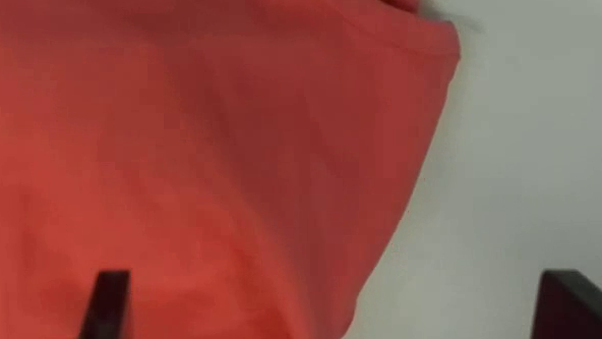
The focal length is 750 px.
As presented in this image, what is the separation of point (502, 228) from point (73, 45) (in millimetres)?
191

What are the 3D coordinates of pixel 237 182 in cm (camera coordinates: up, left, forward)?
(-0.4, 2.2, 25.0)

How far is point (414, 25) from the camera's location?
278 millimetres

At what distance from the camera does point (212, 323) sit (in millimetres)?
272

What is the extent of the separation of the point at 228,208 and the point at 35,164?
66 mm

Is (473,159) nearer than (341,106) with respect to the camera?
No

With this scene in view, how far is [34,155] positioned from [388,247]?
15.4 cm

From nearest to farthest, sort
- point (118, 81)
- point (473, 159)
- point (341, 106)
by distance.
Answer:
1. point (118, 81)
2. point (341, 106)
3. point (473, 159)

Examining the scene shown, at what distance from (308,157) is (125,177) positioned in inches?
2.55

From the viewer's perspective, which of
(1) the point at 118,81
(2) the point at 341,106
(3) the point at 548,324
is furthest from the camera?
(2) the point at 341,106

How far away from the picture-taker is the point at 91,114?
9.28 inches

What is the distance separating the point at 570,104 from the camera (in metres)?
0.316

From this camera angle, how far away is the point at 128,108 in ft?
0.779

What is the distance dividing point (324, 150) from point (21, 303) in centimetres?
12.0

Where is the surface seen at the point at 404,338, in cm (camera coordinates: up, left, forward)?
(-7.3, -4.4, 33.0)

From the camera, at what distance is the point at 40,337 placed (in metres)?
0.250

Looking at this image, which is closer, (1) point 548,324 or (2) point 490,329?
(1) point 548,324

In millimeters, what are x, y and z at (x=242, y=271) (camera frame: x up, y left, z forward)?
(-36, 21, 264)

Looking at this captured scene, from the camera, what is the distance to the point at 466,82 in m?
0.309

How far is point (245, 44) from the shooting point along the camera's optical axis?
25.2 cm

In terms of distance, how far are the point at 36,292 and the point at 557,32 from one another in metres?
0.220

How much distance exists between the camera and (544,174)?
1.054 feet

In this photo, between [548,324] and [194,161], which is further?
[194,161]
